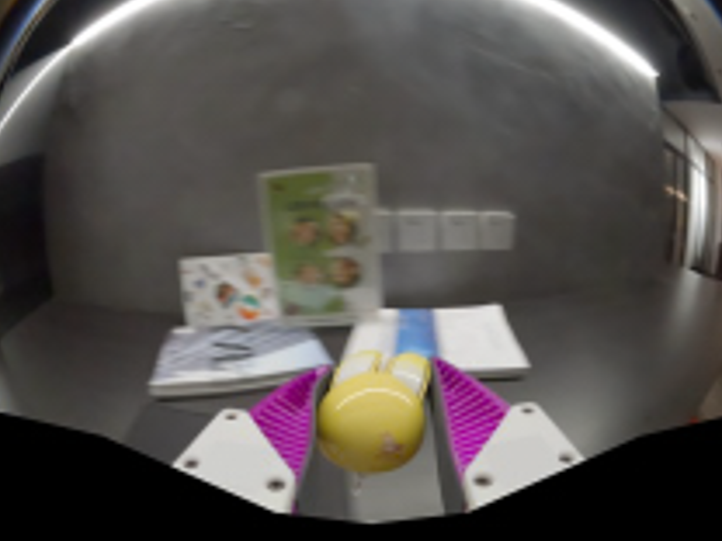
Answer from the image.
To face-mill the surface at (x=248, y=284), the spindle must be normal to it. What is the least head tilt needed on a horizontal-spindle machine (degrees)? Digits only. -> 16
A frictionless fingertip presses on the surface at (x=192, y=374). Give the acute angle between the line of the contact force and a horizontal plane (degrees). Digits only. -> 83
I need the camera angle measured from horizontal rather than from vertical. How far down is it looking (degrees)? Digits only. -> 16
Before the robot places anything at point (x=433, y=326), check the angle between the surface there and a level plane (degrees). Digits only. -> 2
